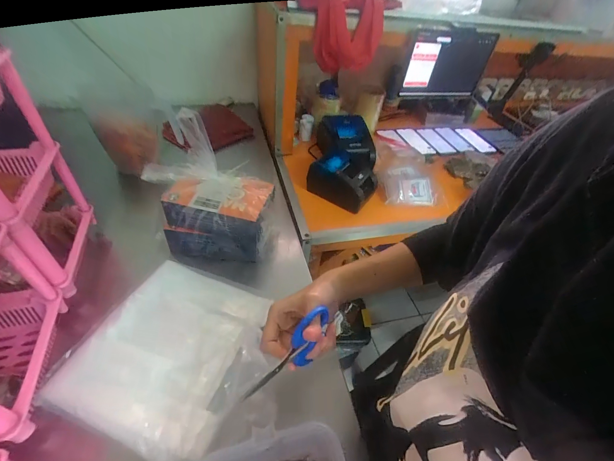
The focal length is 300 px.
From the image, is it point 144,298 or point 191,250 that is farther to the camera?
point 191,250

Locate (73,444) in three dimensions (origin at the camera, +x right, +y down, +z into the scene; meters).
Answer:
(-0.322, 0.294, 0.414)

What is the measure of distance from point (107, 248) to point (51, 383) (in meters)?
0.332

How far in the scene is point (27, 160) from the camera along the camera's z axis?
0.506m

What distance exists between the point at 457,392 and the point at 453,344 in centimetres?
3.3

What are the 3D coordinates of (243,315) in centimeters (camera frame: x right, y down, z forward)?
(-10.3, 13.9, 48.9)

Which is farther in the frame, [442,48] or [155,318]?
[442,48]

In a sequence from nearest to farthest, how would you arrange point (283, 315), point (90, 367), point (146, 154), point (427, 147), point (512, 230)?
1. point (512, 230)
2. point (283, 315)
3. point (90, 367)
4. point (146, 154)
5. point (427, 147)

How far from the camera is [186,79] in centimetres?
93.6

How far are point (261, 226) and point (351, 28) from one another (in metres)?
0.559

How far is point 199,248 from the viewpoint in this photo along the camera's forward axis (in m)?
0.580

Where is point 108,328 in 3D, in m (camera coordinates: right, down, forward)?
(-0.301, 0.148, 0.455)

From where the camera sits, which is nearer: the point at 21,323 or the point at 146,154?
the point at 21,323

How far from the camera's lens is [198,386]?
41.2 cm

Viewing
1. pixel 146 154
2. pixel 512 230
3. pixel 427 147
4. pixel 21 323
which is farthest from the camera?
pixel 427 147

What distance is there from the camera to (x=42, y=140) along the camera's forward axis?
1.600ft

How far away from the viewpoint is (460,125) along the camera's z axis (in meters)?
1.159

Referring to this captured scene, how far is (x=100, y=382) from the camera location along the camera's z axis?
0.396 metres

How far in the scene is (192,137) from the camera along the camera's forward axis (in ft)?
1.608

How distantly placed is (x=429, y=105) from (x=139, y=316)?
115.8 cm

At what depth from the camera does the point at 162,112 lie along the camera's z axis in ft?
3.777

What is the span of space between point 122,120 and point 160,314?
1.590 ft

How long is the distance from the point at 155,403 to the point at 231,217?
11.11 inches
